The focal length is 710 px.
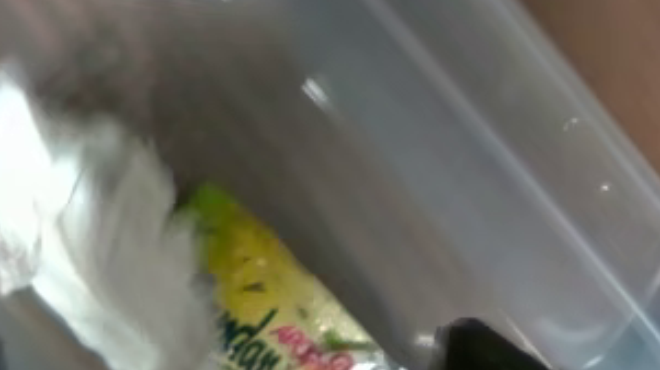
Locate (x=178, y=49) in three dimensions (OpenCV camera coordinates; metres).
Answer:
(-0.049, -0.044, 0.222)

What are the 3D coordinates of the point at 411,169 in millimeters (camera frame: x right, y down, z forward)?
(26, -6, 249)

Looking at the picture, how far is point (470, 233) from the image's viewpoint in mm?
255

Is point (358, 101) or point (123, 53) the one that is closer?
point (123, 53)

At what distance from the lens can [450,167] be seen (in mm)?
243

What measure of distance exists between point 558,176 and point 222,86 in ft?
0.34

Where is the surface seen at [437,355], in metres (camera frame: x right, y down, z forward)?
(0.035, 0.058, 0.261)

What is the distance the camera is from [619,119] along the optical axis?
0.972 ft

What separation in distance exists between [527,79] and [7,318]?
158mm

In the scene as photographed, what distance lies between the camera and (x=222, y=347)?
8.68 inches

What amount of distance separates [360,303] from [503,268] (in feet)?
0.16

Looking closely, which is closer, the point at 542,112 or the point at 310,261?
the point at 542,112

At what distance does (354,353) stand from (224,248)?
2.14 inches

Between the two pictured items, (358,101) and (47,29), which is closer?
(47,29)

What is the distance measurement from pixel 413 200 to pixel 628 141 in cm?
9.9

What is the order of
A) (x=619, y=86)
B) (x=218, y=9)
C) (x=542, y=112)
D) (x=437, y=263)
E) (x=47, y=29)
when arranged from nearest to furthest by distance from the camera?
(x=542, y=112) < (x=47, y=29) < (x=218, y=9) < (x=437, y=263) < (x=619, y=86)

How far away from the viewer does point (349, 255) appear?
24.7 cm

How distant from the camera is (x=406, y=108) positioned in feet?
0.77

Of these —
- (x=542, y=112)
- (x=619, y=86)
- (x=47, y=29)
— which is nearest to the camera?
(x=542, y=112)

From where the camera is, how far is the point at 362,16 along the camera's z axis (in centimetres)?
21.5

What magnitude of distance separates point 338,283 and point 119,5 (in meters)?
0.12

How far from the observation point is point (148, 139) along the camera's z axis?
0.22 metres

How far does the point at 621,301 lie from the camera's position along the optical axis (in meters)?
0.22
